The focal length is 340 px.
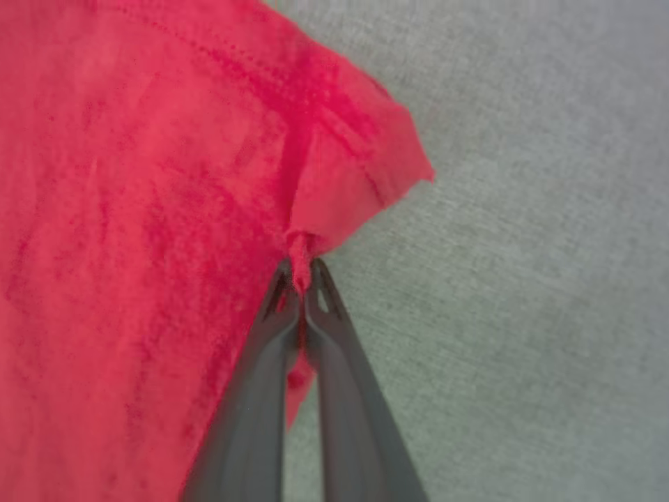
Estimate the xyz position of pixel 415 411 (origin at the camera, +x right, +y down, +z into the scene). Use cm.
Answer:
(2.7, 5.3, 11.6)

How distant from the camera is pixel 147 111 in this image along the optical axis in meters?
0.092

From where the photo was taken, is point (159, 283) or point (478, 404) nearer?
point (159, 283)

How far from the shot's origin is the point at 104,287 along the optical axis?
0.317 feet

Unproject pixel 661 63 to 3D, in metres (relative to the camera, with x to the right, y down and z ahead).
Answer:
(0.114, -0.065, 0.122)

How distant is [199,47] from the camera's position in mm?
92

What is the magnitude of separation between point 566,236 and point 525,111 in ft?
0.141

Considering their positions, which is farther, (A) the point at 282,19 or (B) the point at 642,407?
(B) the point at 642,407

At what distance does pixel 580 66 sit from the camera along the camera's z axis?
0.115 metres

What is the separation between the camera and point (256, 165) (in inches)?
3.82

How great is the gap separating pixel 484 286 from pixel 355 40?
85 mm

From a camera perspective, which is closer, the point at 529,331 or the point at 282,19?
the point at 282,19

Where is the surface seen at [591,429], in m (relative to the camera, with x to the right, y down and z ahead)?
(0.095, 0.066, 0.133)

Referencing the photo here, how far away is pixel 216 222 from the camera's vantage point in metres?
0.098

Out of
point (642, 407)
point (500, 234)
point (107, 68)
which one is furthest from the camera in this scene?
point (642, 407)

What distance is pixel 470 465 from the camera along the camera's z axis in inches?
4.91

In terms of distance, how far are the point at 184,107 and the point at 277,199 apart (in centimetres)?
3.8

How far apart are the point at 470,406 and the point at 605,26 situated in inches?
5.30

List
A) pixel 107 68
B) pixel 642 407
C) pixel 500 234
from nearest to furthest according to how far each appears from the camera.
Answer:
pixel 107 68
pixel 500 234
pixel 642 407

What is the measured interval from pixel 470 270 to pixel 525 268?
2.0cm

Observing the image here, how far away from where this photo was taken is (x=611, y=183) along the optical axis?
0.397 ft

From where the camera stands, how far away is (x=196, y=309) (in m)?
0.099

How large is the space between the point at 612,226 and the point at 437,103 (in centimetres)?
7.5
